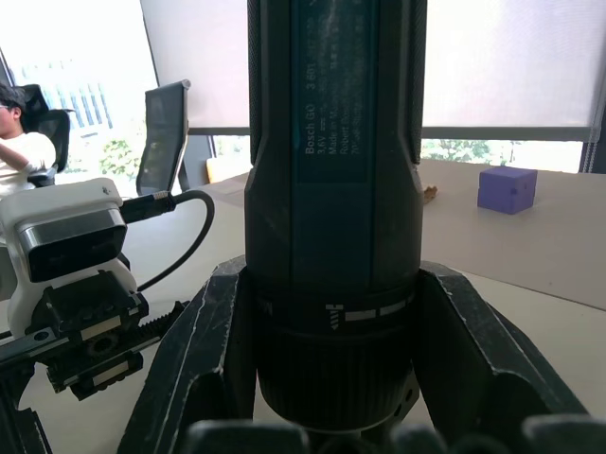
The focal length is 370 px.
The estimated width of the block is seven centimetres.
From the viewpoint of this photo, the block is forty-six centimetres away.
